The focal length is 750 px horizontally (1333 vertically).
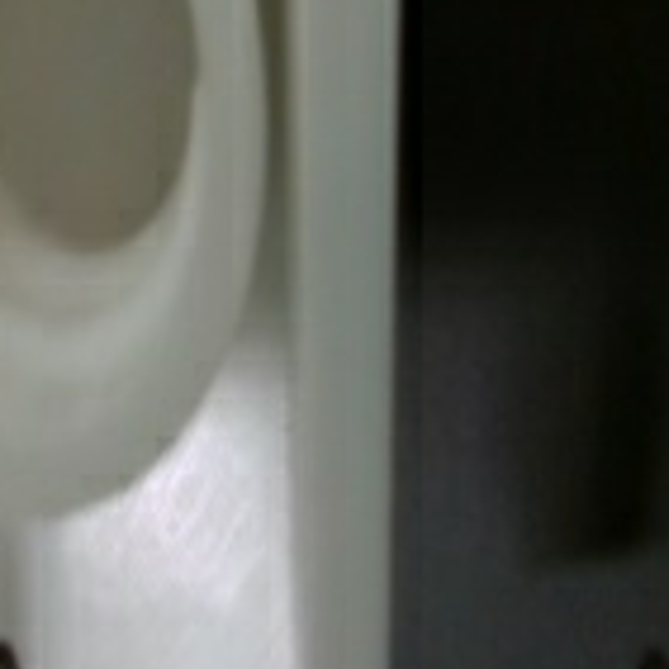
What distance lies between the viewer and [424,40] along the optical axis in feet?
0.278

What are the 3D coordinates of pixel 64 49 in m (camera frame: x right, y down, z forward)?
(-0.030, -0.018, 0.080)

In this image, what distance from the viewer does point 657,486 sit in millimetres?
101

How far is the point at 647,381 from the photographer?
0.319 ft

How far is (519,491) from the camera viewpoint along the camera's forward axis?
9.9cm

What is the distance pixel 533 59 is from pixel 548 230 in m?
0.012

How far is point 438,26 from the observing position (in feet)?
0.277

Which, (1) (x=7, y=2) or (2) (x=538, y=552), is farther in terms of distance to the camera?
(2) (x=538, y=552)

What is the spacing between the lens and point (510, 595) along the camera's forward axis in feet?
0.334

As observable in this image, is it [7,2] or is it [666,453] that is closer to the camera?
[7,2]

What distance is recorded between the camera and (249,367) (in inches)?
3.51

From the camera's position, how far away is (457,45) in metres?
0.085

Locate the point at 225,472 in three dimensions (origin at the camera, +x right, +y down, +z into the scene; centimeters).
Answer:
(-1.3, 1.0, 9.2)

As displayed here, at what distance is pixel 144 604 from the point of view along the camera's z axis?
95mm

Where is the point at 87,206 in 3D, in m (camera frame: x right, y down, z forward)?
(-0.028, -0.008, 0.083)

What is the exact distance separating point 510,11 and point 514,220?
0.045ft

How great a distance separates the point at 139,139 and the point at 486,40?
0.039m

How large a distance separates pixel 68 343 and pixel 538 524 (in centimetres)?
6.0

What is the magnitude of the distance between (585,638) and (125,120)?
71mm
